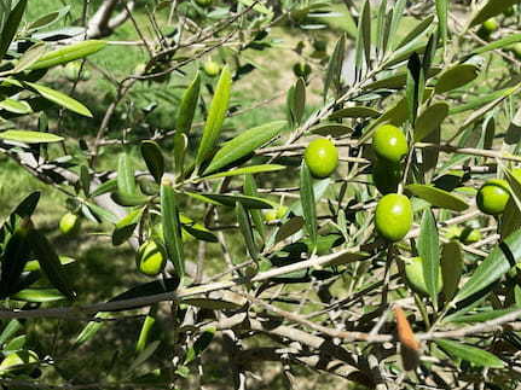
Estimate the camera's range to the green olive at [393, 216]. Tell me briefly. Looks like 37.1cm.
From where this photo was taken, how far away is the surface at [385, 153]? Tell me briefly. It's roughly 37.2cm from the lens.
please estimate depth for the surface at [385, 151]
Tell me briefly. Approximately 37.1cm.
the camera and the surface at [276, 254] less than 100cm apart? yes
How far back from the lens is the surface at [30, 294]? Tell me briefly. 48.0cm.
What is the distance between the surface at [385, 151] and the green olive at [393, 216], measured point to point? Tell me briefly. ~3.0cm
